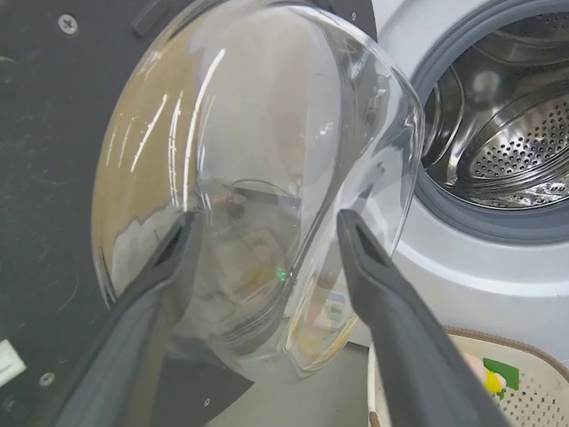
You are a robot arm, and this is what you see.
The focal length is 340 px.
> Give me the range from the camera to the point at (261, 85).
186 millimetres.
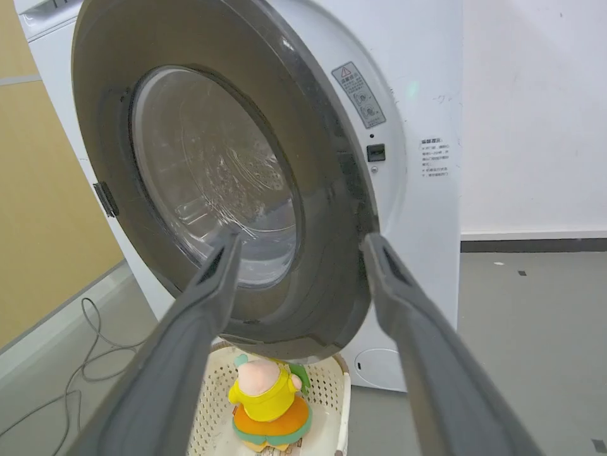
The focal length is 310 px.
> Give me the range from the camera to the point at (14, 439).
665 millimetres.
